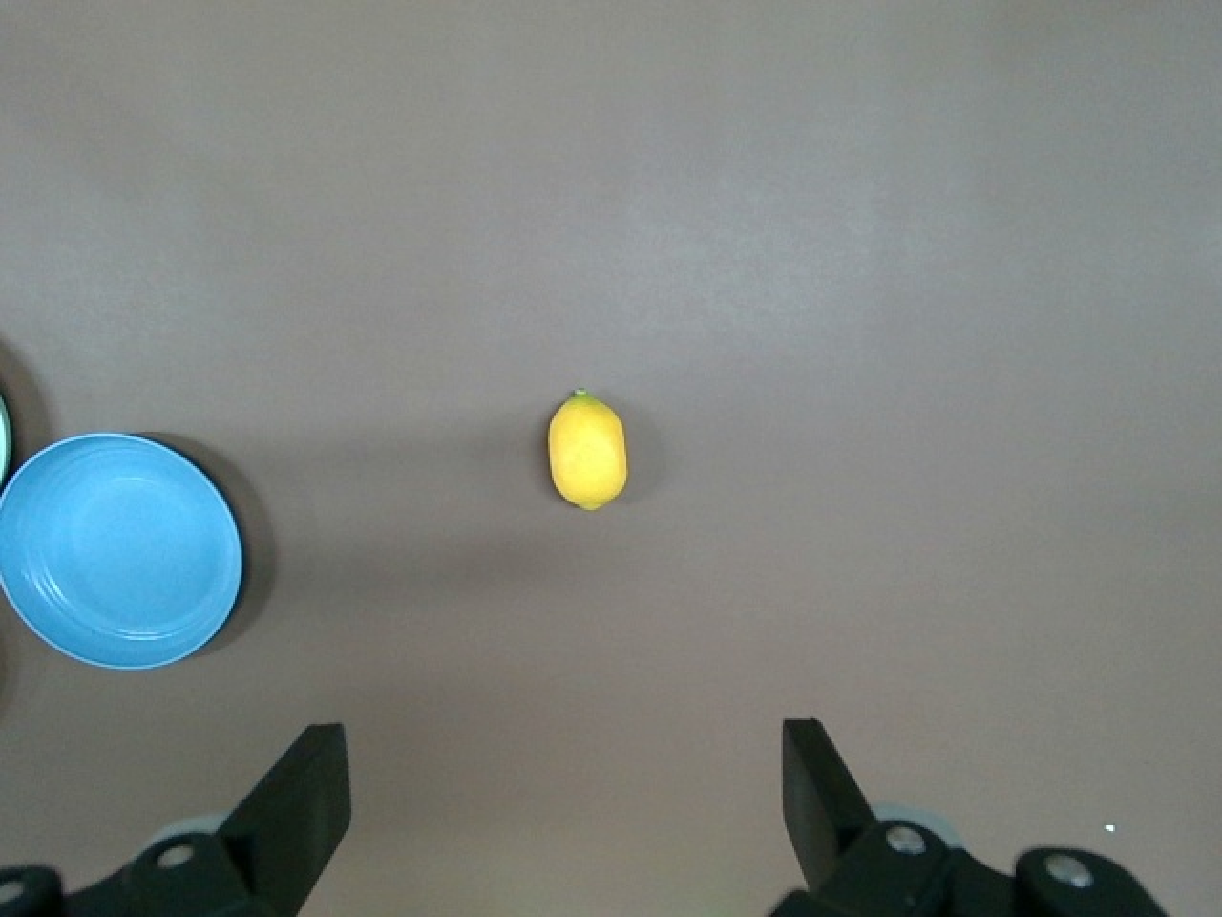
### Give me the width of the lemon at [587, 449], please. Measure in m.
0.056

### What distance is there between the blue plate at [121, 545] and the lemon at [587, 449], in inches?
15.7

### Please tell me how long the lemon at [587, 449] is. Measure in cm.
9.2

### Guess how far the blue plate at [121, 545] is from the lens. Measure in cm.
60.7

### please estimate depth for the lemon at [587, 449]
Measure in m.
0.552

